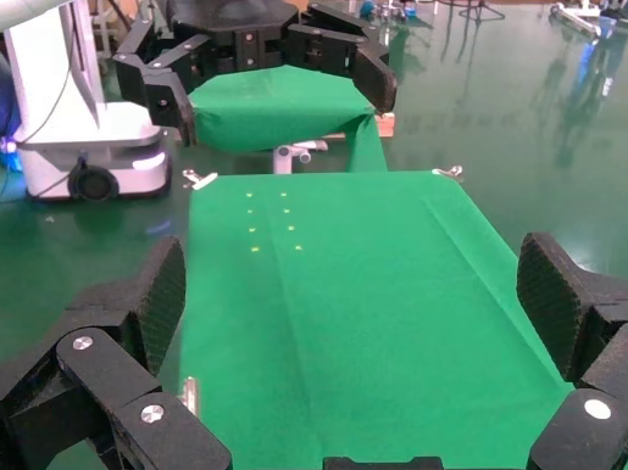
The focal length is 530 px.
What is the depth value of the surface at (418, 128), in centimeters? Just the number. 267.9
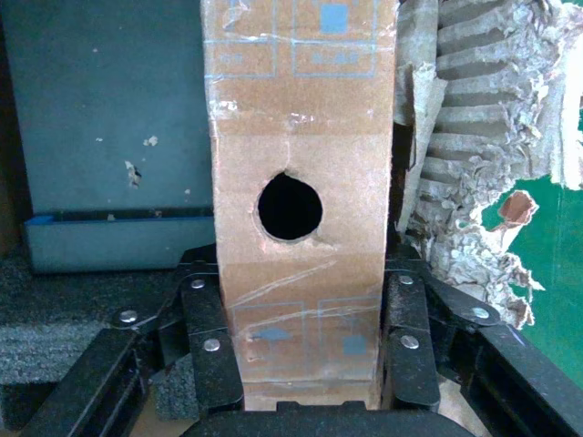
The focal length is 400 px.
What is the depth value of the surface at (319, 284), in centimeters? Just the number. 11.5
